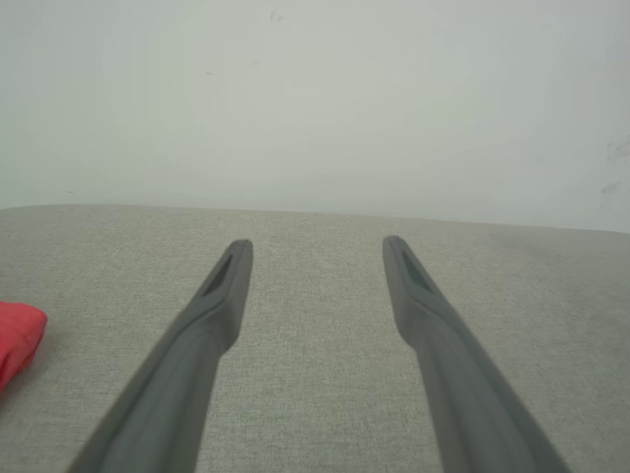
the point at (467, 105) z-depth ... 57.7cm
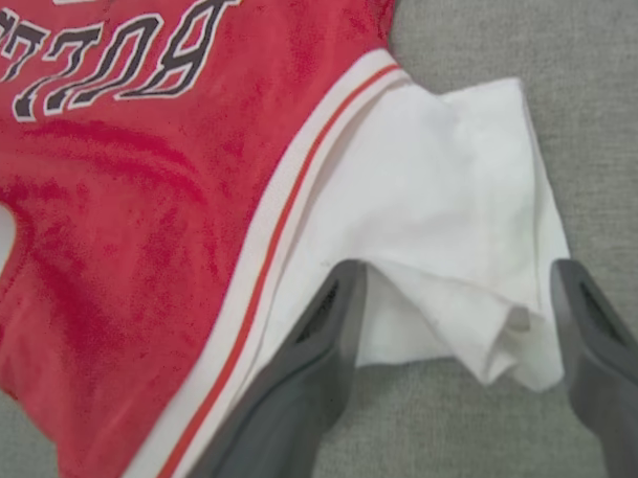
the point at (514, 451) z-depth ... 13.1cm
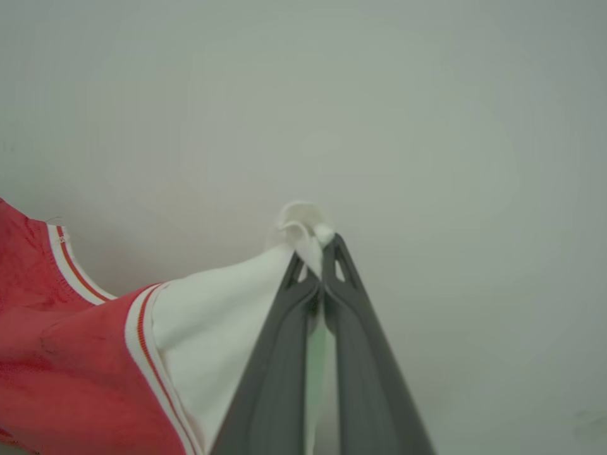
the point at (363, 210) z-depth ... 29.5cm
